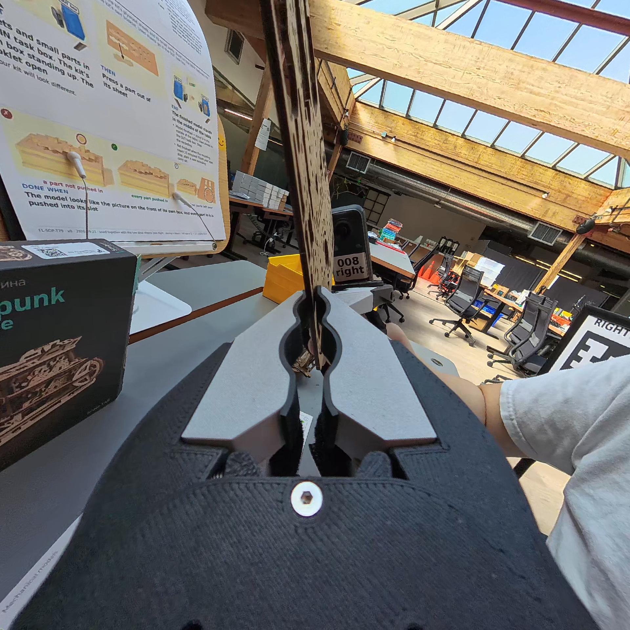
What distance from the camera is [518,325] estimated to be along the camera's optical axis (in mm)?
3364

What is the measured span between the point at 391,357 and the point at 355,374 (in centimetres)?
1.5

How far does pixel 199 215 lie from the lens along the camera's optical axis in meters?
0.421

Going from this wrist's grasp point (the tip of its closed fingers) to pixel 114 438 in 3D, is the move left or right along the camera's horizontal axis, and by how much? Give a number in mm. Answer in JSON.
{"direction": "left", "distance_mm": 193}

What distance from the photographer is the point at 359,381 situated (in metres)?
0.079

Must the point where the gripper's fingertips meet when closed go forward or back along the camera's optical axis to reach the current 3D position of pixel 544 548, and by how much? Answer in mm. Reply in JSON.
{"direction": "back", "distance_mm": 106}

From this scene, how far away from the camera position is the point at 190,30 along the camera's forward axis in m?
0.373

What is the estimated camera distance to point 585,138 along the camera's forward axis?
10.895ft

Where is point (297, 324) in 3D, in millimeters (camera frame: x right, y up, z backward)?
(-7, -4, -105)

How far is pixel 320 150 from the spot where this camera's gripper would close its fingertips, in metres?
0.091

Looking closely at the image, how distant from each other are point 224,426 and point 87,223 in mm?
319

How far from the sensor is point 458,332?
4.322 m

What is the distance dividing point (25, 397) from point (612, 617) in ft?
1.633

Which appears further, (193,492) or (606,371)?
(606,371)

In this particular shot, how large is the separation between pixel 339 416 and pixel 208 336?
1.405 feet

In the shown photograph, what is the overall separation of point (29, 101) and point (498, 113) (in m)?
4.935

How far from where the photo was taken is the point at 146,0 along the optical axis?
0.309m

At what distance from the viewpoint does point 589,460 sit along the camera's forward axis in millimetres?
279

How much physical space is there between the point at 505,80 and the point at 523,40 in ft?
4.845

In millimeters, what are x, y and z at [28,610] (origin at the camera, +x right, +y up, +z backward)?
(-45, -46, -41)

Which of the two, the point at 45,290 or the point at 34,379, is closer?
the point at 45,290

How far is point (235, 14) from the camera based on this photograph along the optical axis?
3.918 meters

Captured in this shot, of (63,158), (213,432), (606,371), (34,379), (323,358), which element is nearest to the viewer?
(213,432)

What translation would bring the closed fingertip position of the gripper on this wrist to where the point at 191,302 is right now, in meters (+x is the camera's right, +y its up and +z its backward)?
(-0.250, 0.012, -0.382)

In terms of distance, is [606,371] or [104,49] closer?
[104,49]

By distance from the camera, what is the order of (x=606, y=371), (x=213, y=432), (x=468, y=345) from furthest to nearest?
(x=468, y=345), (x=606, y=371), (x=213, y=432)

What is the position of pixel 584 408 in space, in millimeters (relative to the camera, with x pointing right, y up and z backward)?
(307, -106, -301)
